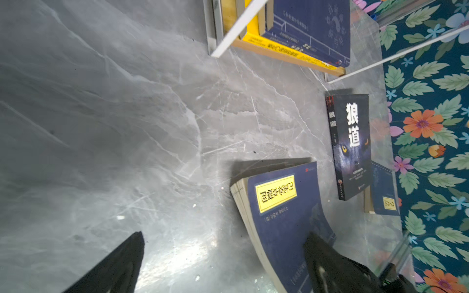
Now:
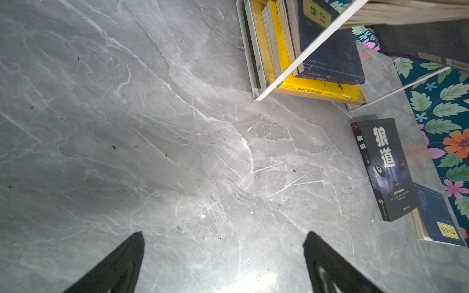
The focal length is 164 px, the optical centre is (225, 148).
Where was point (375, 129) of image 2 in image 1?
[348, 105]
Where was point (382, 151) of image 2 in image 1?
[350, 129]
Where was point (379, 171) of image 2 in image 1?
[344, 150]
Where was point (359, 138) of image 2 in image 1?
[331, 114]
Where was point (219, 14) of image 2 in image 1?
out of view
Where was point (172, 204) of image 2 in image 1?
[65, 206]
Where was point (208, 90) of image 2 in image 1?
[133, 31]
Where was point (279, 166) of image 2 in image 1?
[236, 147]
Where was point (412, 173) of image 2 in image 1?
[372, 151]
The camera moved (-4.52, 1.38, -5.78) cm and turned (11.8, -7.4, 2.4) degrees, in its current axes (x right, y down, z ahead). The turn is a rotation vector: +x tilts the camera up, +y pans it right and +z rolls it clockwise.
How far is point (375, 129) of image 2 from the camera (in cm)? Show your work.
In image 1: (348, 105)
Lens distortion: small
With the camera's turn undone = (348, 105) rotated by (-11.8, 7.4, -2.4) degrees = (378, 131)
Disparity in x = 378 − 375 = 3 px, too small to triangulate
Depth by eye ≈ 39.9 cm
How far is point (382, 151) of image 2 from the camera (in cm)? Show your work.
In image 1: (350, 129)
Lens distortion: small
With the camera's turn undone = (350, 129) rotated by (-11.8, 7.4, -2.4) degrees = (386, 156)
Disparity in y = 156 − 151 = 5 px, too small to triangulate
Depth by eye ≈ 39.0 cm
